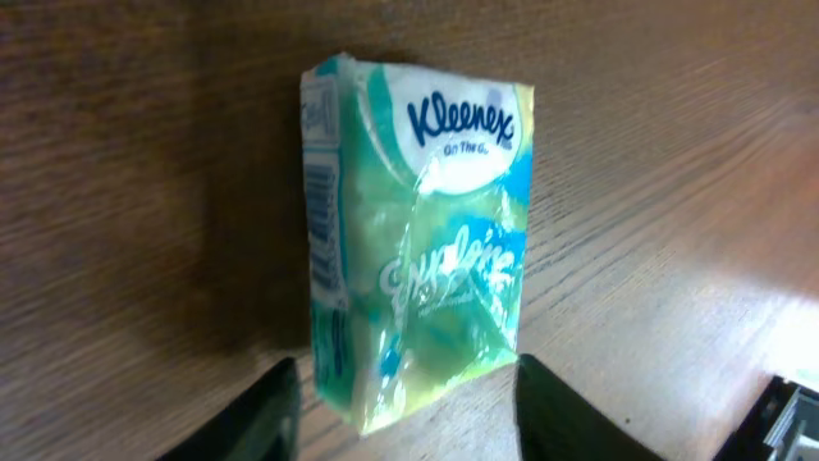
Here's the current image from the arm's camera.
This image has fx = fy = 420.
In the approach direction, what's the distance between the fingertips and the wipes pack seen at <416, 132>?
About 0.8 cm.
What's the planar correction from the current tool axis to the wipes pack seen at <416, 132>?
Right: 0.2 cm, up: 5.4 cm.
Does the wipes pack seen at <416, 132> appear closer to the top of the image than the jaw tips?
Yes.
